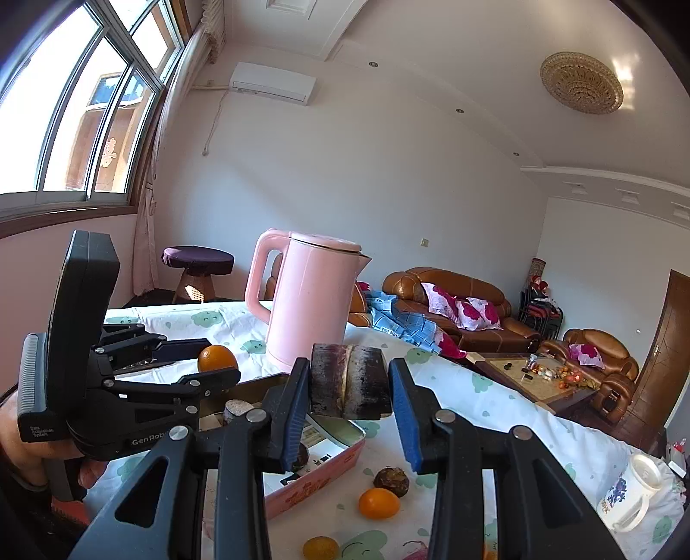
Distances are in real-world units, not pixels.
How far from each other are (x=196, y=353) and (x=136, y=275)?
7.326ft

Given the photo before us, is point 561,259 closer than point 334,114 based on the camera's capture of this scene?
No

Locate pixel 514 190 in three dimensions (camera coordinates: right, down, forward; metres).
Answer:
(2.525, -1.616, 3.215)

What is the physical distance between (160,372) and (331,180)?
8.004ft

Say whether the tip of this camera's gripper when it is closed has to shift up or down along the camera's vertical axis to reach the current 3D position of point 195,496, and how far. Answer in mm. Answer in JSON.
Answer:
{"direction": "down", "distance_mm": 19}

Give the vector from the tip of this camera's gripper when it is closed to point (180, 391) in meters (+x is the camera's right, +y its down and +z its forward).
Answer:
(-0.106, 0.023, 0.005)

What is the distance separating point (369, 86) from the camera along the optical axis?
218.0 cm

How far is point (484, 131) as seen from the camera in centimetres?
263.9

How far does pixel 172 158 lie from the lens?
1813mm

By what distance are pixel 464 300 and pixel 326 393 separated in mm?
3030

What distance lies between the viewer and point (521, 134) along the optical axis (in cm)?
231.5

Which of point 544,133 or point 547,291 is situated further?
point 547,291

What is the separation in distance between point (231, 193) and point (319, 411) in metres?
2.489

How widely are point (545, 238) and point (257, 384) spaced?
500.4cm

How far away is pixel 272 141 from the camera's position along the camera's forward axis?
2101 mm

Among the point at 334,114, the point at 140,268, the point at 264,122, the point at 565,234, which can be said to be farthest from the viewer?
the point at 565,234

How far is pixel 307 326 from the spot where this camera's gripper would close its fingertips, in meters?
0.295

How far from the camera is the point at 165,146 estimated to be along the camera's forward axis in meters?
1.743

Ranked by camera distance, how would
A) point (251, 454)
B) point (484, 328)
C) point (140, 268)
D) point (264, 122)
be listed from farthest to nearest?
point (484, 328), point (264, 122), point (140, 268), point (251, 454)

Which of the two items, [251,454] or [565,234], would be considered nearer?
[251,454]

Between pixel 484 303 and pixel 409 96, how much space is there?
2.598m

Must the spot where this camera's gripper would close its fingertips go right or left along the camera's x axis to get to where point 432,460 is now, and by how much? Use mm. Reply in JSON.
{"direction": "right", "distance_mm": 23}

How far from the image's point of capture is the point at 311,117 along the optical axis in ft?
6.999

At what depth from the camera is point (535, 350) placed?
9.143ft

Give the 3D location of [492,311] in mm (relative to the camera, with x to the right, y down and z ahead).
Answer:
(1714, 177, 2821)

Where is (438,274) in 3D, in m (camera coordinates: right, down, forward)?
(1.016, -0.250, 2.861)

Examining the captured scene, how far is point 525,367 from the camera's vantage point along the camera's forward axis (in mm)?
1546
